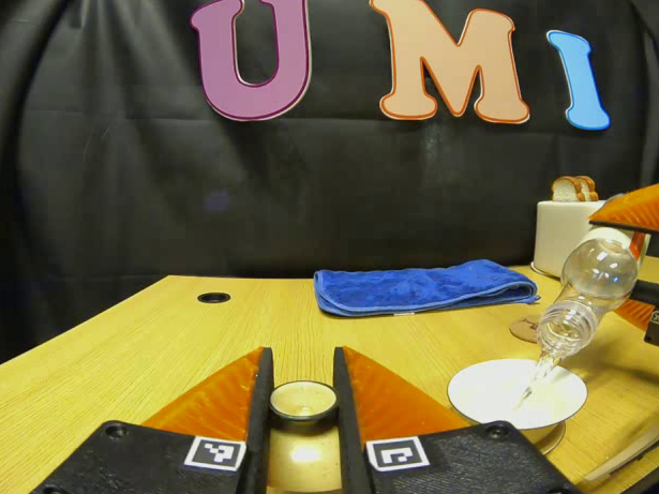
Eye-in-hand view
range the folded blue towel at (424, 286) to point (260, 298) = 26.1 cm
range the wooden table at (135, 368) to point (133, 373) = 1.2 cm
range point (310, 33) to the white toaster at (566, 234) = 62.7 cm
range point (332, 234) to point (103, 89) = 56.3 cm
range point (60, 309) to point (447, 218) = 77.5 cm
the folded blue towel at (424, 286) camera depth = 49.7 cm
